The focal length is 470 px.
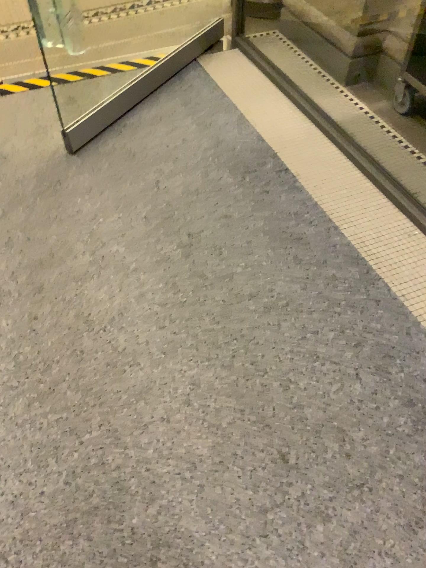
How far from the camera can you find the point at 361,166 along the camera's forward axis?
1.96m

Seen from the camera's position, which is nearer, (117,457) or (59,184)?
(117,457)

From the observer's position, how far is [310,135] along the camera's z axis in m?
2.15

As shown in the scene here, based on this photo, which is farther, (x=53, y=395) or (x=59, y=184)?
(x=59, y=184)

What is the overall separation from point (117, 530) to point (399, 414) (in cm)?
79

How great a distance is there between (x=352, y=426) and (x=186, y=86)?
6.17 feet

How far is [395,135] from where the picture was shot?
86.3 inches

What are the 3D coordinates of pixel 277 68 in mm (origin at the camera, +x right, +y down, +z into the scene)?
(356, -1142, 2561)

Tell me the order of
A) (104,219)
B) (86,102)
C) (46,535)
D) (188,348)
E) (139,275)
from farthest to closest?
(86,102)
(104,219)
(139,275)
(188,348)
(46,535)

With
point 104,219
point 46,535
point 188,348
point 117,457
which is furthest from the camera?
point 104,219

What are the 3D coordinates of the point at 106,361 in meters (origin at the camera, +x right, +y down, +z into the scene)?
(-0.31, 0.25, 1.39)

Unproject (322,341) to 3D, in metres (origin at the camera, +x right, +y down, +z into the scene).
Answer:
(0.34, 0.19, 1.43)

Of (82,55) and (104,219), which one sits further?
(82,55)

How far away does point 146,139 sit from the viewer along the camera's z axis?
2.12 m

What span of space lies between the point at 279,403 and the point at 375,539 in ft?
1.27

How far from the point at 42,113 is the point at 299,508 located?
6.71 feet

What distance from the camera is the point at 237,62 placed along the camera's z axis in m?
2.61

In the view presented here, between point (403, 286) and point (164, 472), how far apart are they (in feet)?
3.19

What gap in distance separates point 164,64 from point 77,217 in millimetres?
1140

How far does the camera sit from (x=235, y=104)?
7.58ft

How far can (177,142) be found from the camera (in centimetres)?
211

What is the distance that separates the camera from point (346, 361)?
54.6 inches

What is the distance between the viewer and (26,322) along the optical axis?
1.48 m
